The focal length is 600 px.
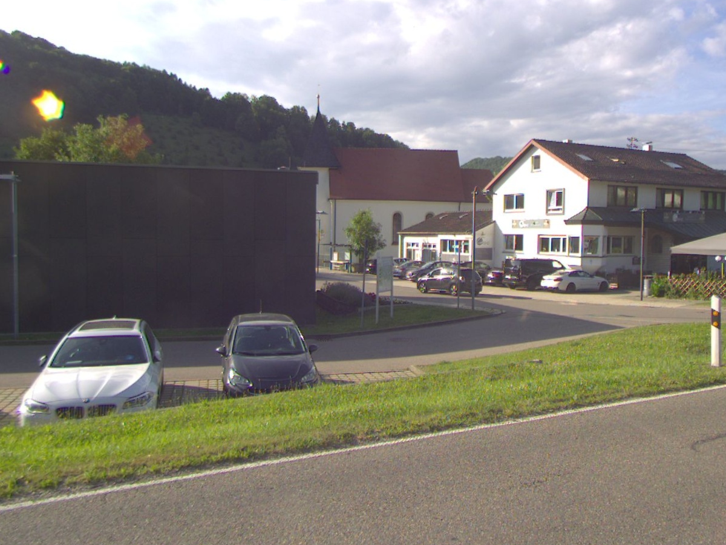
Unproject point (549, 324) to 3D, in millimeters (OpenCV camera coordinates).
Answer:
(6187, 1640, 19757)

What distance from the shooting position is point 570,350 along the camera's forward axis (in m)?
14.2

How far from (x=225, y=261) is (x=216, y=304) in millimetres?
1556

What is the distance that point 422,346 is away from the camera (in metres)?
17.0

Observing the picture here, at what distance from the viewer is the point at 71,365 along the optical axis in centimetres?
936

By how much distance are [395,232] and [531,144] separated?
2953 centimetres

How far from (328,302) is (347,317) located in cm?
371

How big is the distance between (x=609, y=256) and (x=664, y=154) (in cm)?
1315

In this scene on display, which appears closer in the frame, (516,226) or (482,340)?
(482,340)

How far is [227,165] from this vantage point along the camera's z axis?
21823mm

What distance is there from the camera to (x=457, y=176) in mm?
73295

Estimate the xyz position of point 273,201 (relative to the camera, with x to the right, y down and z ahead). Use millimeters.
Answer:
(-3375, -2566, 22410)

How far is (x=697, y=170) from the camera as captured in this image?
151 feet

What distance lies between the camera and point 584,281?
120 feet

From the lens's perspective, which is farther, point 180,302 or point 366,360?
point 180,302

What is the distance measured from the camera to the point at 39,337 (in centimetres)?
1791

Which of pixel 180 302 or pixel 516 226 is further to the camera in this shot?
pixel 516 226

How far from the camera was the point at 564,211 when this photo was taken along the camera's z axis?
4108 cm

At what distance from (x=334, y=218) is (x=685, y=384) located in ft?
211

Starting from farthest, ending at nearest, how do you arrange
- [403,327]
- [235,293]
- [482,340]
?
[235,293] → [403,327] → [482,340]

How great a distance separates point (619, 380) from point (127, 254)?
18036 millimetres

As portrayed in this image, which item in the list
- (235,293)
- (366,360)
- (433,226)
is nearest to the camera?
(366,360)

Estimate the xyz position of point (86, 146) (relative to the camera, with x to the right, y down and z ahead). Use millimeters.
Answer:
(-26661, -11692, 57437)
